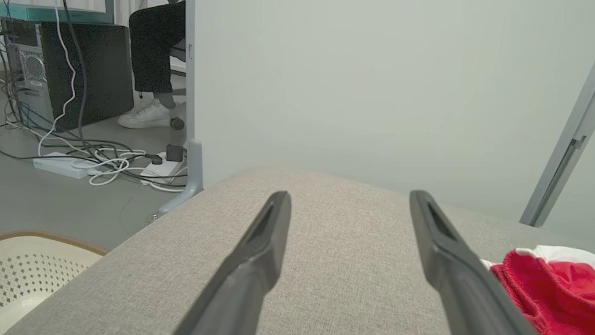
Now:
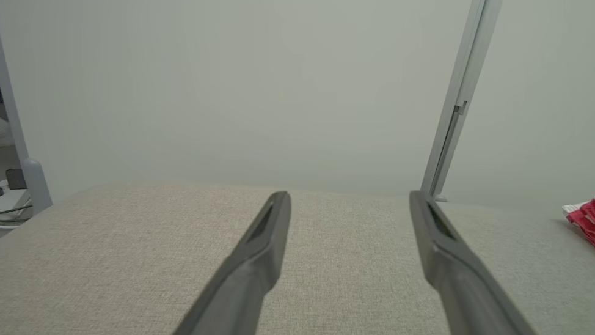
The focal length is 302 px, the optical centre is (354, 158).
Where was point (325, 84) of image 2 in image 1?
[442, 105]
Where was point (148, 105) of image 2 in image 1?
[293, 108]
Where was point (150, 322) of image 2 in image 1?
[325, 266]
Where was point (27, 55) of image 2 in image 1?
[215, 60]
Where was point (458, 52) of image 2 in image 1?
[582, 86]
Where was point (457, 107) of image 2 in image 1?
[574, 141]
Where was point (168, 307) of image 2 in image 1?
[335, 259]
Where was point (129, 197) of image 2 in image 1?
[288, 177]
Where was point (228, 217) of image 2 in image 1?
[363, 206]
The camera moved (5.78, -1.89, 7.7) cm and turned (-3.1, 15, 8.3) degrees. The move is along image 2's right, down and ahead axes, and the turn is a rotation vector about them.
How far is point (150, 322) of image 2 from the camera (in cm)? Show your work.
Match in image 1: (325, 266)
Lens distortion: small
Corrected for the turn = (325, 266) rotated by (3.1, -15, -8.3) degrees = (259, 262)
Parallax in x = 259 - 150 = 109 px
Pixels from centre = 259 - 354 = -95 px
Depth = (focal length * move right - pixels from centre * move ahead) / parallax = (302 * 5.78 - (-95) * 7.7) / 109 = (1745.56 - (-731.5)) / 109 = 2477.06 / 109 = 22.7 cm
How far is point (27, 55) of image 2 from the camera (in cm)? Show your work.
Match in image 1: (215, 60)
Lens distortion: too large to triangulate
Depth by eye: about 52.3 cm
